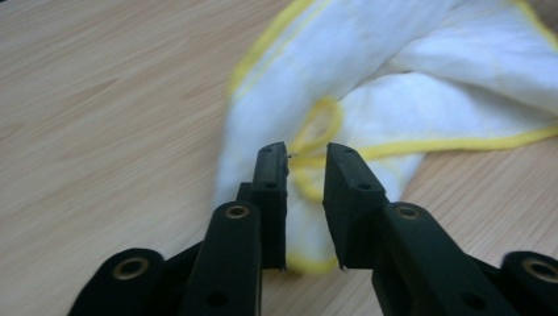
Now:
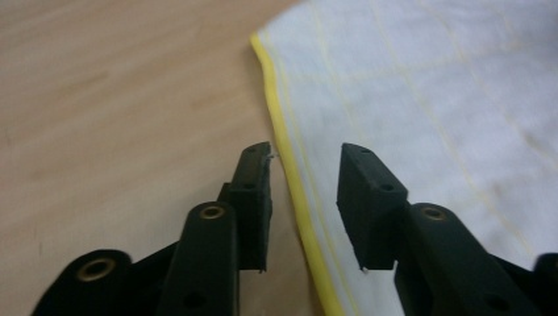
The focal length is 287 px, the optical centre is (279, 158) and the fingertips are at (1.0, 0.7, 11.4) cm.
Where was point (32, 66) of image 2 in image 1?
[59, 77]
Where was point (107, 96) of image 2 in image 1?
[116, 96]
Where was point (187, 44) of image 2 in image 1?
[179, 51]
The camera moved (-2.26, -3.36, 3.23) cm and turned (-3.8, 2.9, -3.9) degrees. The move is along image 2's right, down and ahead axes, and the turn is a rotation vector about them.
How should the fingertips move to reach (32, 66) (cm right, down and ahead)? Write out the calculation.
Same point in image 1: (59, 77)
Lens distortion: small
Without the rotation = (59, 77) rotated by (3.8, -2.9, 3.9) degrees = (37, 36)
Shift in y = 36 - 66 = -30 px
Pixels from centre = 36 - 158 = -122 px
Depth = (focal length × move down - pixels from centre × move ahead) / shift = (287 × (-3.36) - (-122) × 3.23) / (-30) = (-964.32 - (-394.06)) / (-30) = -570.26 / (-30) = 19.0 cm
Right of the camera ≈ -16.5 cm
Down from the camera ≈ -6.2 cm
Offset = (right, down, depth) - fingertips = (-16.5, -6.2, 19.0) - (1.0, 0.7, 11.4) = (-17.5, -6.9, 7.6) cm
Between the fingers? no
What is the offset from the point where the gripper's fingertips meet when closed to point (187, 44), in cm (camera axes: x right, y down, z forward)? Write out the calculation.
Same point in image 1: (179, 51)
Lens distortion: small
Without the rotation = (179, 51) rotated by (3.8, -2.9, 3.9) degrees = (168, 19)
Shift in y = 19 - 44 = -25 px
Pixels from centre = 19 - 158 = -139 px
Depth = (focal length × move down - pixels from centre × move ahead) / shift = (287 × (-3.36) - (-139) × 3.23) / (-25) = (-964.32 - (-448.97)) / (-25) = -515.35 / (-25) = 20.6 cm
Right of the camera = (x - centre x) × depth / focal length = (187 - 279) × 20.6 / 287 = -6.6 cm
Down from the camera = (y - centre y) × depth / focal length = (44 - 158) × 20.6 / 287 = -8.2 cm
Offset = (right, down, depth) - fingertips = (-6.6, -8.2, 20.6) - (1.0, 0.7, 11.4) = (-7.6, -8.9, 9.2) cm
Between the fingers? no
